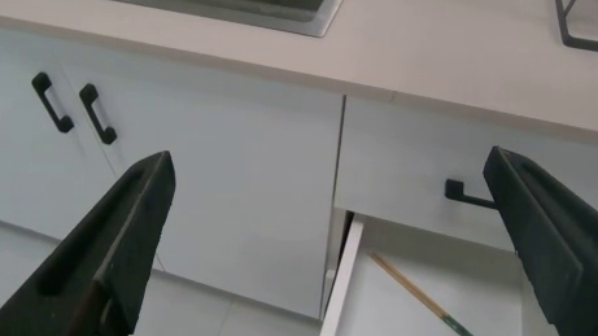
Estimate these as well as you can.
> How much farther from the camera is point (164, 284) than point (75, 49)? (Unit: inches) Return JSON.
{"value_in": 20.0}
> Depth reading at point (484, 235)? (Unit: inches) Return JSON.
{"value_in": 21.3}
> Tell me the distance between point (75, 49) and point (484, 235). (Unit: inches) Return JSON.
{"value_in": 21.6}
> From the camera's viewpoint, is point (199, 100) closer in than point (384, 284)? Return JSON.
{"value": true}
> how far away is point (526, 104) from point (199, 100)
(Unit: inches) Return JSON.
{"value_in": 13.6}
